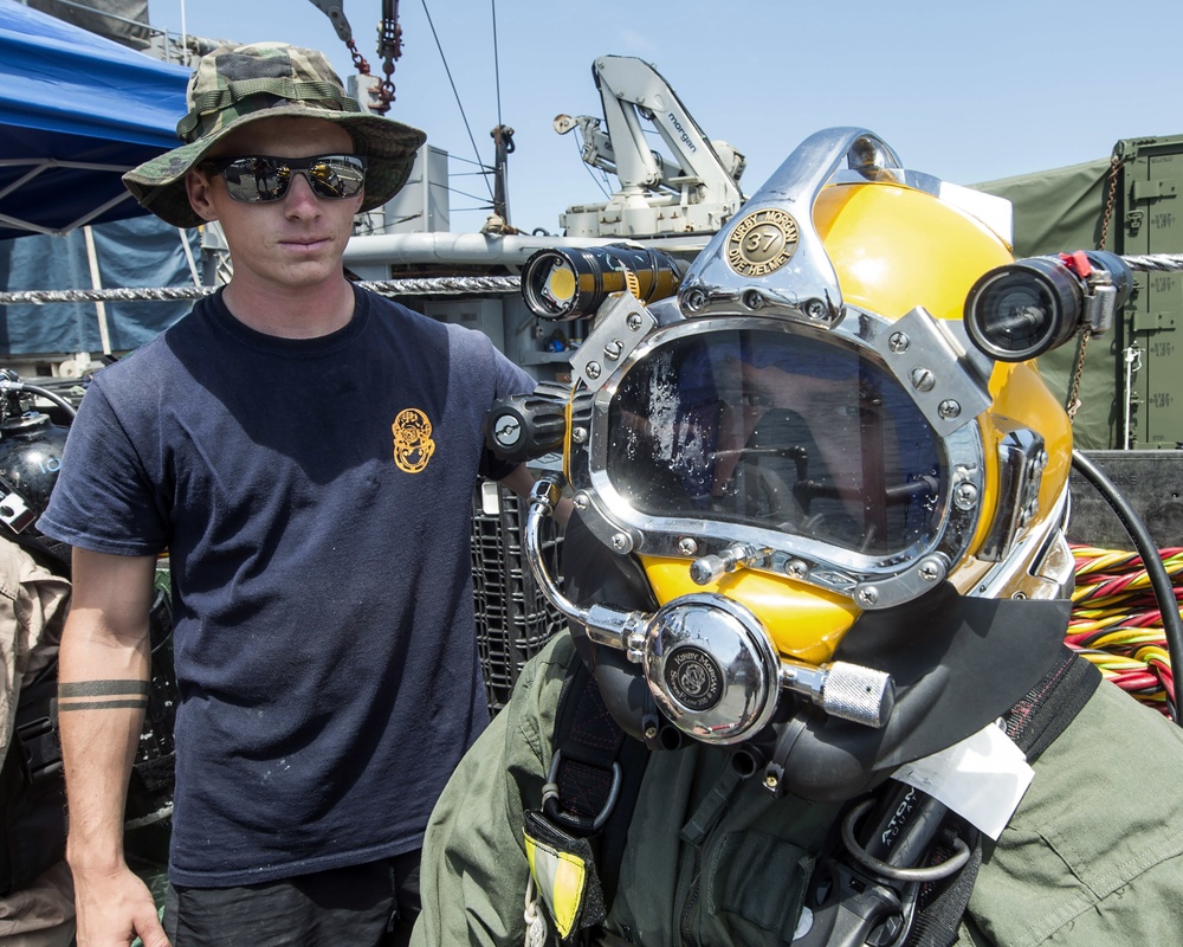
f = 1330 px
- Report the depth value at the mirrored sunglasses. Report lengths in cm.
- Roughly 116.8 cm from the viewpoint.
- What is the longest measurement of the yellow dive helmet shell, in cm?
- Around 31.3 cm, longest side.
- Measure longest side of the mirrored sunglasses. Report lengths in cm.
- 14.3 cm or so.
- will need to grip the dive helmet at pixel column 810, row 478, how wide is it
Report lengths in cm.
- The dive helmet at pixel column 810, row 478: about 37.7 cm.
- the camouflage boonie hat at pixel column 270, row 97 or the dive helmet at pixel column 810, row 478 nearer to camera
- Looks like the dive helmet.
